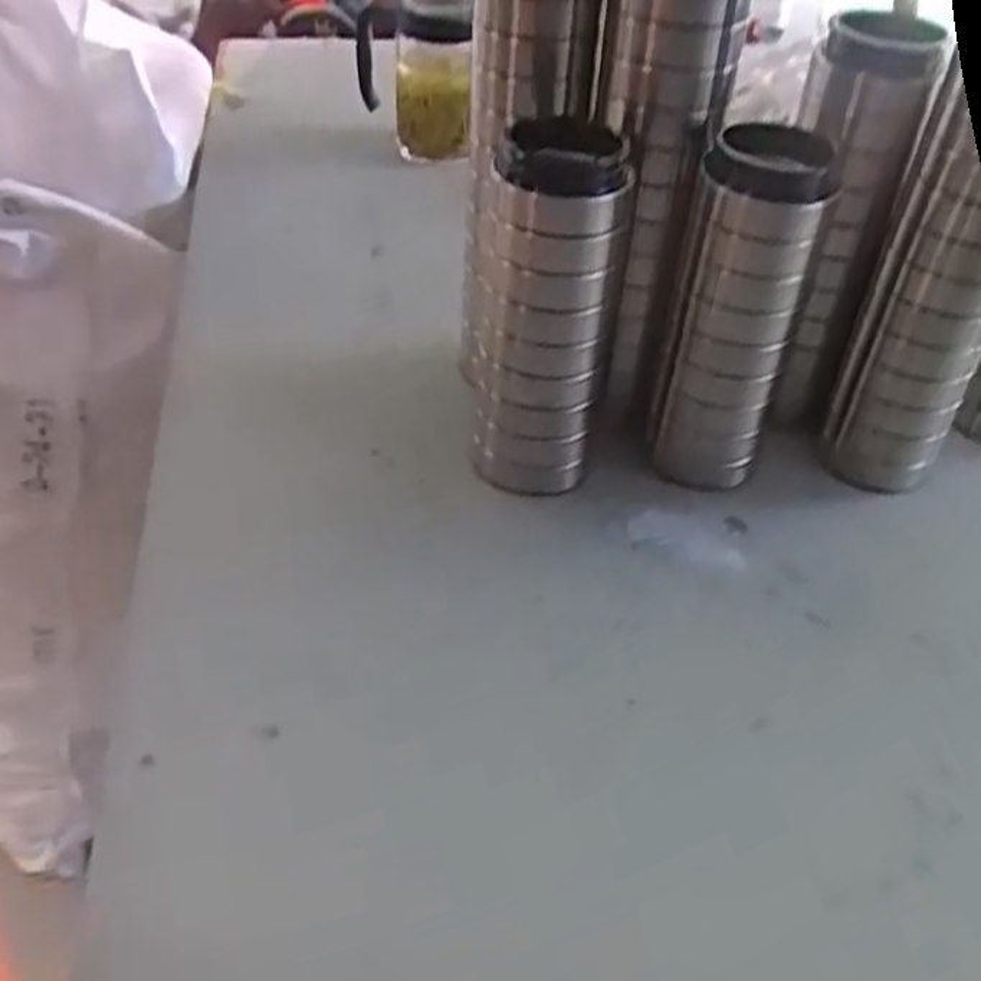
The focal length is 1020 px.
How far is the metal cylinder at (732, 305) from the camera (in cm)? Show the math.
Edge pixels: (785, 123), (676, 480)
Actual size ≈ 19.5 cm
Apparent size = √((785 - 676)² + (480 - 123)²) = 373 px
Distance from the camera = focal length × actual size / apparent size = 1020 × 19.5 / 373 = 53.3 cm
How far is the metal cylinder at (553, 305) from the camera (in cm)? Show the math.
Edge pixels: (572, 118), (524, 495)
Actual size ≈ 19.6 cm
Apparent size = √((572 - 524)² + (495 - 118)²) = 380 px
Distance from the camera = focal length × actual size / apparent size = 1020 × 19.6 / 380 = 52.6 cm
